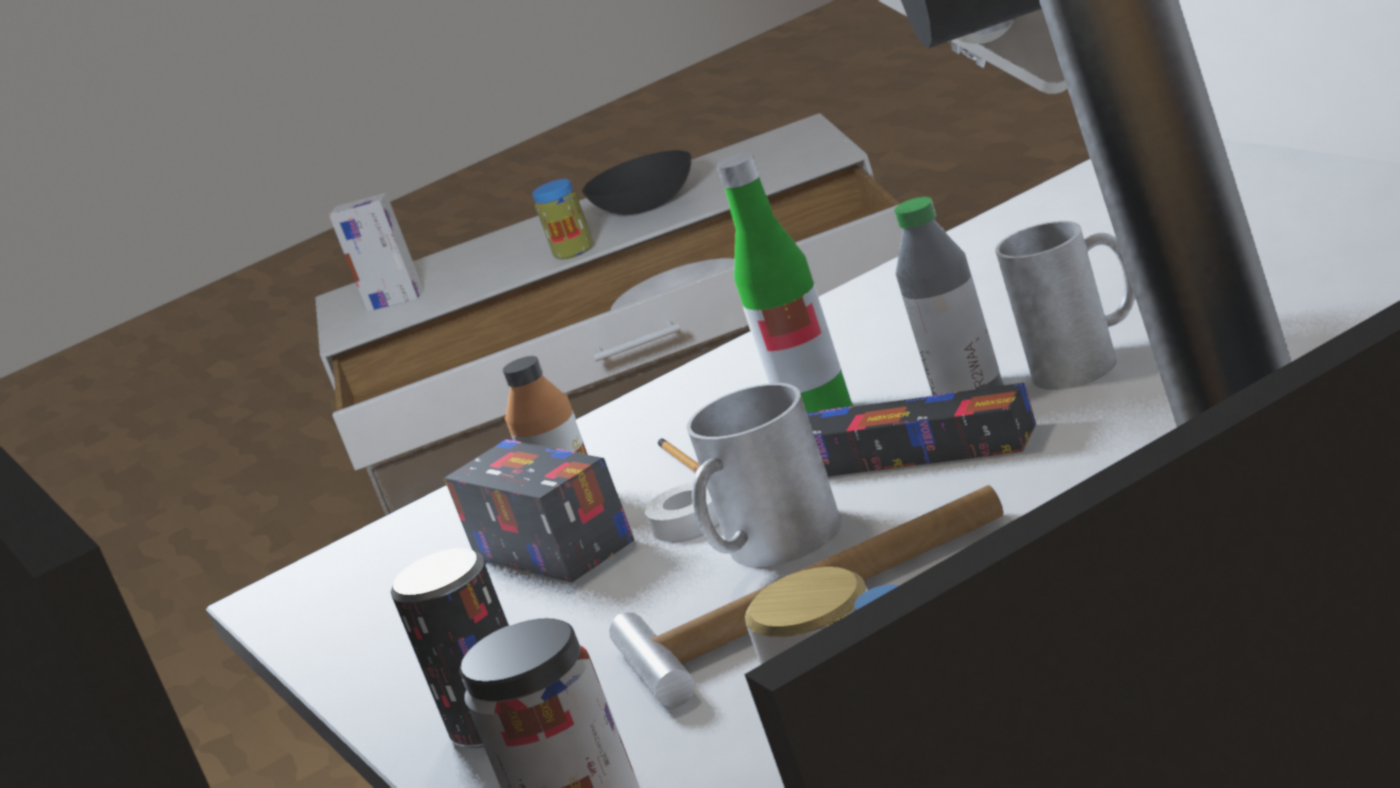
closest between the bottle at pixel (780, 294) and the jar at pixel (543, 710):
The jar
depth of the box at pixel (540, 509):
1.7 m
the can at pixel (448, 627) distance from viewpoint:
1.5 m
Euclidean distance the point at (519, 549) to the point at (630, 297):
1.7 m
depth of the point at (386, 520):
2.0 m
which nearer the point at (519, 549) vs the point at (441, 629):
The point at (441, 629)
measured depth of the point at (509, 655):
1.4 m
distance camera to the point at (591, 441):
2.0 m
